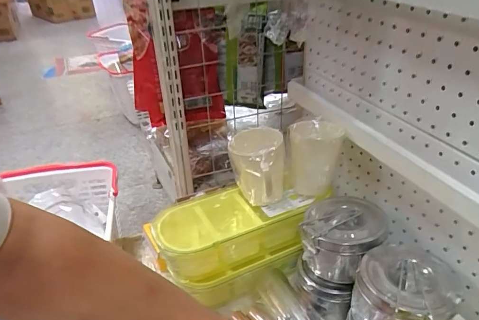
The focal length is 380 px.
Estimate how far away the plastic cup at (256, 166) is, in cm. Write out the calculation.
Edges: (257, 126), (257, 206)
Real size ≈ 12.2 cm
Size in the image = 206 - 126 = 80 px
Distance = focal length * real size / size in the image = 380 * 12.2 / 80 = 58.0 cm
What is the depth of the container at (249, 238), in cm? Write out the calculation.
Edges: (164, 272), (330, 189)
Real size ≈ 31.3 cm
Size in the image = sqrt((330 - 164)^2 + (272 - 189)^2) = 186 px
Distance = focal length * real size / size in the image = 380 * 31.3 / 186 = 63.9 cm
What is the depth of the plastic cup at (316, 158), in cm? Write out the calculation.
Edges: (316, 118), (316, 196)
Real size ≈ 12.6 cm
Size in the image = 196 - 118 = 78 px
Distance = focal length * real size / size in the image = 380 * 12.6 / 78 = 61.4 cm
